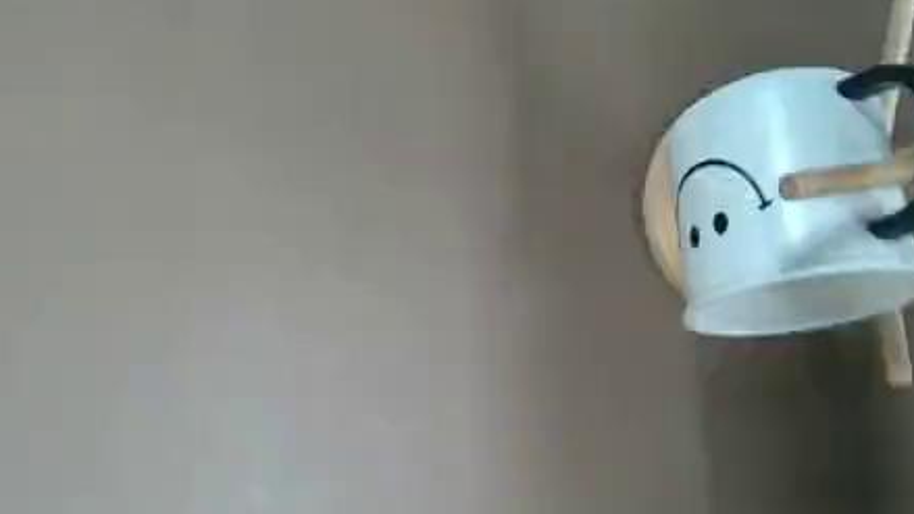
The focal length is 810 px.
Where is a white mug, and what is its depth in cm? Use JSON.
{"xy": [775, 265], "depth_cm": 29.3}
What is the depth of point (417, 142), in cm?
49.9
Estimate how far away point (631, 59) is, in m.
0.50
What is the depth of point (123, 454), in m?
0.51
